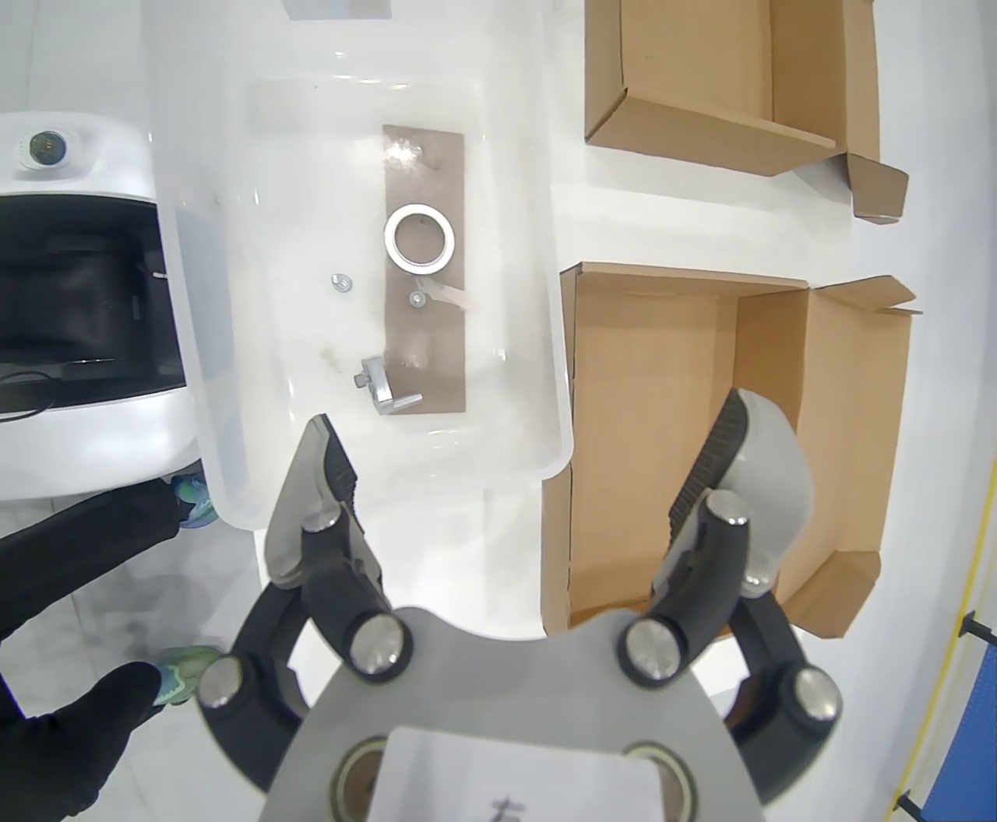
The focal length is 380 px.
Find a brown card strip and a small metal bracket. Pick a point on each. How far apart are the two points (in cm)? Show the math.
Brown card strip: at (424, 163), depth ≈ 27.5 cm
Small metal bracket: at (371, 377), depth ≈ 27.9 cm
Difference in the image plane ≈ 16.5 cm
Depth difference = 27.9 - 27.5 = 0.4 cm
Straight-line distance = sqrt(difference in the image plane^2 + depth difference^2) = sqrt(16.5^2 + 0.4^2) = 16.5 cm
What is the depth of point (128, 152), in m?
0.505
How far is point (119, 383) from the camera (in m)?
0.560
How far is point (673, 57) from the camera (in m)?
0.314
